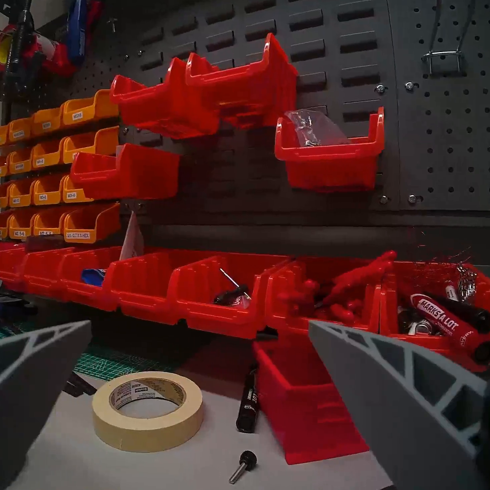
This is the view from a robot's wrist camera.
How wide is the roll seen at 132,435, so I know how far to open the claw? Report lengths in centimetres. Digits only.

10.7

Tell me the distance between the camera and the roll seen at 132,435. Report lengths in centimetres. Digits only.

27.7

